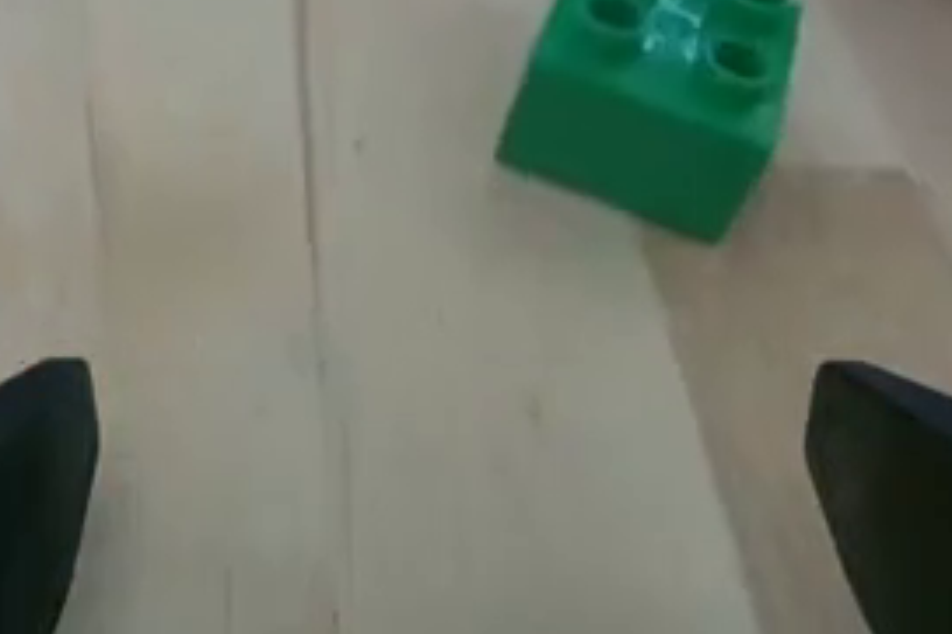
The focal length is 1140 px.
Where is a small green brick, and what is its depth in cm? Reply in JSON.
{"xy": [649, 82], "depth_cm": 14.3}
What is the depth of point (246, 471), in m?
0.120
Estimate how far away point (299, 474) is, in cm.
12.1
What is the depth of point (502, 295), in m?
0.141
